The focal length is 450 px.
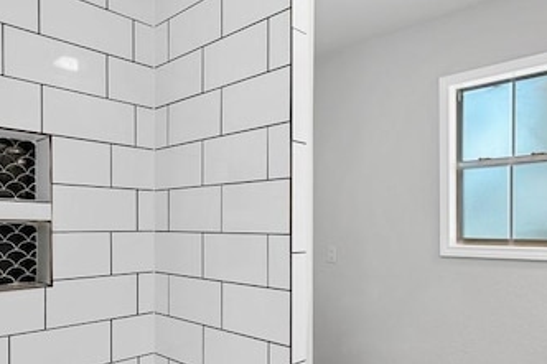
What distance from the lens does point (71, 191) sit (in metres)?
1.73

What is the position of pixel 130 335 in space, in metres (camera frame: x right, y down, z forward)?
(-0.57, 0.63, 1.84)

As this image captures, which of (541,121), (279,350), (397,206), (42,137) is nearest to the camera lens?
(279,350)

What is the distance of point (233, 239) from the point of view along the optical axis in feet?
5.28

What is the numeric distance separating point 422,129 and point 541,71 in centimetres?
64

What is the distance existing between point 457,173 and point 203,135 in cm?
145

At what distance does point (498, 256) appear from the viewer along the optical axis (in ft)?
7.05

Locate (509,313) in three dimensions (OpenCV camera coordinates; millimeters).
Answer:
(1160, 648, 2086)

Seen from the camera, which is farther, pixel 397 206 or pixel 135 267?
pixel 397 206

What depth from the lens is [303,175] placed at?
1.50 metres

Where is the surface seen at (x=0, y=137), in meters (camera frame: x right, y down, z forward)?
(-0.93, -0.14, 1.66)

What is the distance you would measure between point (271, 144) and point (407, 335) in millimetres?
1583

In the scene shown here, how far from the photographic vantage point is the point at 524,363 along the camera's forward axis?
6.63 ft

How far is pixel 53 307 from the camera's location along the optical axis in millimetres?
1654

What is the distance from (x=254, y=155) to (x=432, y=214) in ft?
4.29

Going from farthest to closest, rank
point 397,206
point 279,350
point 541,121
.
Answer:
point 397,206 > point 541,121 > point 279,350

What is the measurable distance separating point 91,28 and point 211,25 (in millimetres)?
477

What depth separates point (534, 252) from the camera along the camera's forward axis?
2026 mm

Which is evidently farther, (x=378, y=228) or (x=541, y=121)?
(x=378, y=228)

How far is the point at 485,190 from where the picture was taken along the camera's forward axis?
92.3 inches

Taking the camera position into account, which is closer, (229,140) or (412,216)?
(229,140)

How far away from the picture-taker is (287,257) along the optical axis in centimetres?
145

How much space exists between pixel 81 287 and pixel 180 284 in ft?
1.17
